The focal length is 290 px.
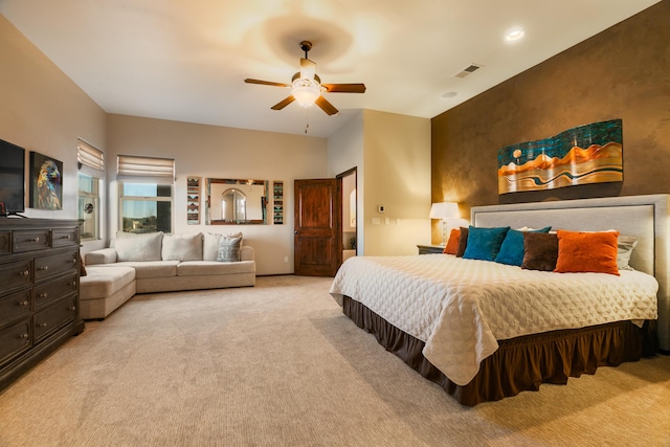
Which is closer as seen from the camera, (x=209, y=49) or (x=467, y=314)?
(x=467, y=314)

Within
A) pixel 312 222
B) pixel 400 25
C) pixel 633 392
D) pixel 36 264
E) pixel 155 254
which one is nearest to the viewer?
pixel 633 392

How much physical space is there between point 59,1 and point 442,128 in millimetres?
4957

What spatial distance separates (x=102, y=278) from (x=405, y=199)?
442cm

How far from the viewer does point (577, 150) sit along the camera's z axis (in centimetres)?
302

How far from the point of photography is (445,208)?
14.4ft

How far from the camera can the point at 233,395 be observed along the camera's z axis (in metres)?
1.81

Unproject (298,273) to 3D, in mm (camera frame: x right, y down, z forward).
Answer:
(-765, 1064, 6051)

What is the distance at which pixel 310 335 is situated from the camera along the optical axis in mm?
2785

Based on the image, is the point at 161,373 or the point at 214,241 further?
the point at 214,241

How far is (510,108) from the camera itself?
3803 mm

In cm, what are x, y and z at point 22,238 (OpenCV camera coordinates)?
(-229, 11, 210)

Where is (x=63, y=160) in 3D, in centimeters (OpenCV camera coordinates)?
(-361, -83, 379)

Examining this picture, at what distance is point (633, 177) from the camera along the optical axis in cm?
267

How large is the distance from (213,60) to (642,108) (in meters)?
4.40

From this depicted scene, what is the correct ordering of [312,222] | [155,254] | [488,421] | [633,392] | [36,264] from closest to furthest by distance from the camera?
[488,421] → [633,392] → [36,264] → [155,254] → [312,222]

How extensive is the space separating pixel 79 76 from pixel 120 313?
10.4ft

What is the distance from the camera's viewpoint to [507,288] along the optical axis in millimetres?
1847

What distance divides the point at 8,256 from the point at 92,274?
5.50 ft

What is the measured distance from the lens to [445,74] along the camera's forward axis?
12.3 ft

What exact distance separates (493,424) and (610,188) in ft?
8.82

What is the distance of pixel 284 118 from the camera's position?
5.29m

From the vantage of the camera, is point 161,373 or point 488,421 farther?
point 161,373
